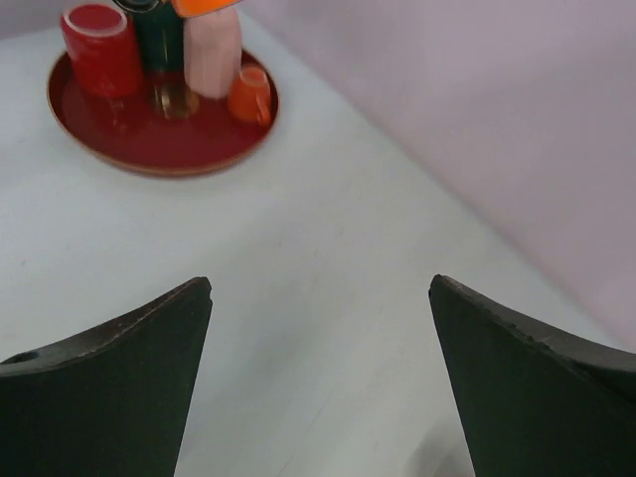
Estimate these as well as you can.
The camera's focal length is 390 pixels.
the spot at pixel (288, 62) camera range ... 0.684m.
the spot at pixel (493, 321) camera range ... 0.096m.
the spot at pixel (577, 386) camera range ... 0.063m.
